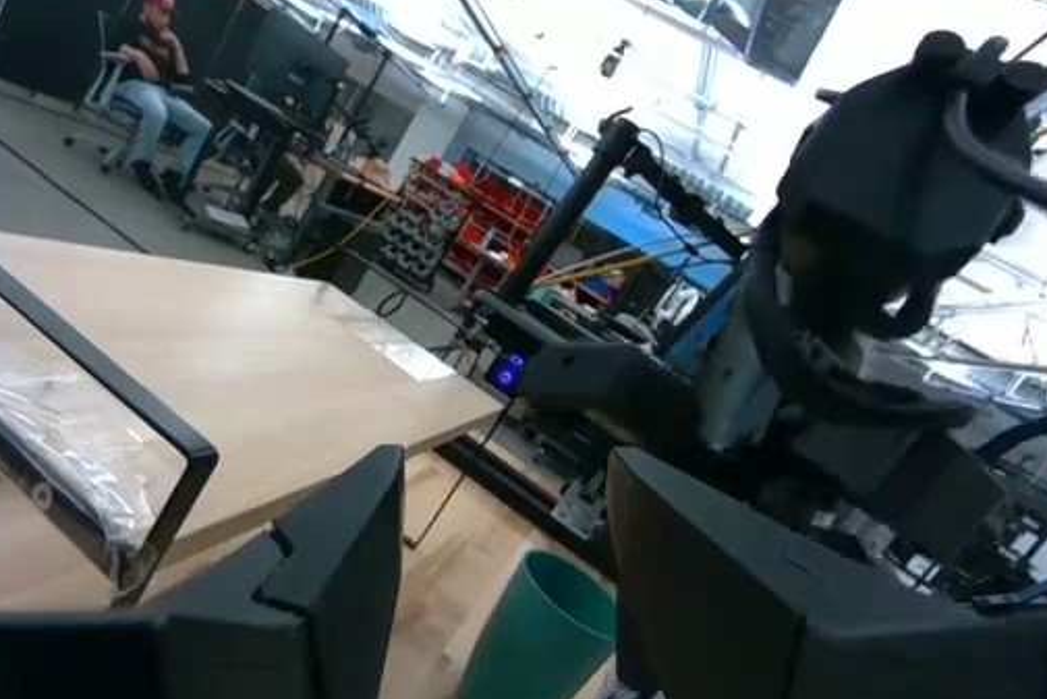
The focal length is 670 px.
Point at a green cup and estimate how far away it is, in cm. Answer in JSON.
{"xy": [550, 629], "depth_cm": 40.1}
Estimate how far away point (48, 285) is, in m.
0.316
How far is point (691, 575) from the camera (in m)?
0.077
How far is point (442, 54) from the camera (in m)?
4.091
